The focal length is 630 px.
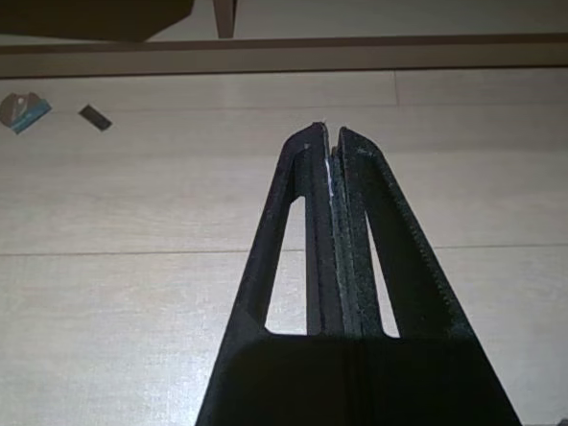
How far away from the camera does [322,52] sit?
78.5 centimetres

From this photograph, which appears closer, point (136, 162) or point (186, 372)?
point (186, 372)

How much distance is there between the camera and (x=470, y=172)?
775 mm

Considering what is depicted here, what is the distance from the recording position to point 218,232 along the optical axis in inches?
29.39

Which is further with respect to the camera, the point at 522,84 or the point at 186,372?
the point at 522,84

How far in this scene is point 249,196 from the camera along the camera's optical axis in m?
0.76

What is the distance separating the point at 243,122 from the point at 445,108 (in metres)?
0.26

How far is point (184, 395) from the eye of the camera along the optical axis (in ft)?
2.22

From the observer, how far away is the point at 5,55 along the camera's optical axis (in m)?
0.77

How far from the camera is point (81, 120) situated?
2.635ft

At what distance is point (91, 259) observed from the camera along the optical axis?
0.74m

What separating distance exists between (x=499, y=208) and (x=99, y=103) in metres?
0.53

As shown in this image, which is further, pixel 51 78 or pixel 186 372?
pixel 51 78

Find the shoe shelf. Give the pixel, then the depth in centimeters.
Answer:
(274,54), 78.7 centimeters

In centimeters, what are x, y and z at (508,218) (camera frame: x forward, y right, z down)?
(75.2, 27.0, 0.5)

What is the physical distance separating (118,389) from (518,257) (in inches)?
18.70

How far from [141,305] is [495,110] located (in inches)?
19.91

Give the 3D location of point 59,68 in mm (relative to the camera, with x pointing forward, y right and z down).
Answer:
(804, -294, -191)
